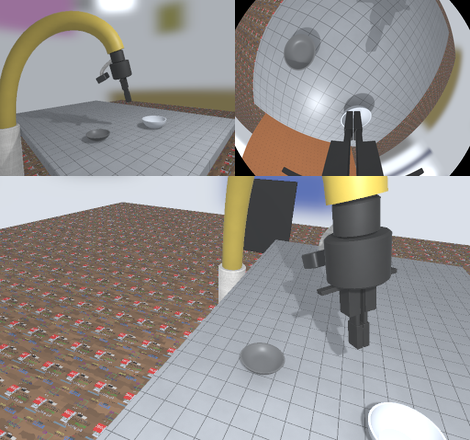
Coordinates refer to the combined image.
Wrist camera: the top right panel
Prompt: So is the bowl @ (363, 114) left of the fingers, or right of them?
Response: Looks like right.

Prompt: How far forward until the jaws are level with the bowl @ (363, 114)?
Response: 13.1 centimetres or so.

